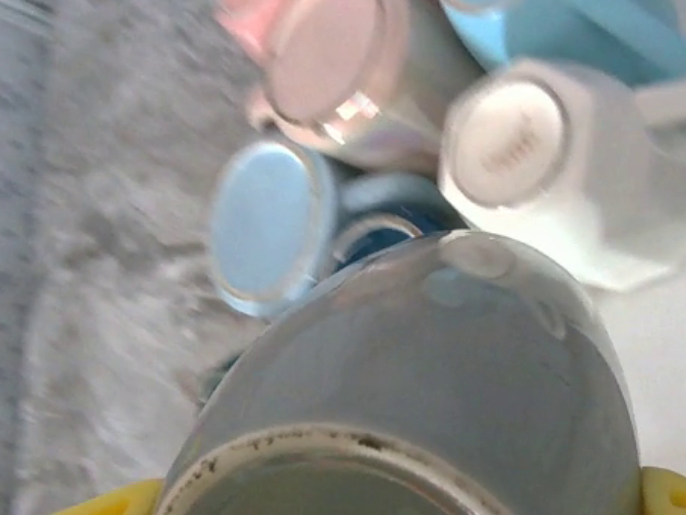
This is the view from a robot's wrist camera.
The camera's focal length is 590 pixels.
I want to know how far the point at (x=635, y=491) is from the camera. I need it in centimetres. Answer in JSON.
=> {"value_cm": 7.5}
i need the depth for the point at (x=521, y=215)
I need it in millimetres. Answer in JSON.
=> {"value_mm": 195}
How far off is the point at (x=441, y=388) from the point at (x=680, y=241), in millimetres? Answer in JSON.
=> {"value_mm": 220}
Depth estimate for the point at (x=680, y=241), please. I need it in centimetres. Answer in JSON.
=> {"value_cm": 24.2}
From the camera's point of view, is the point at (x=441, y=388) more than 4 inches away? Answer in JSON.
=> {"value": false}
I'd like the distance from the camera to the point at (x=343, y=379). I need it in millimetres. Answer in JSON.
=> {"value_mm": 69}
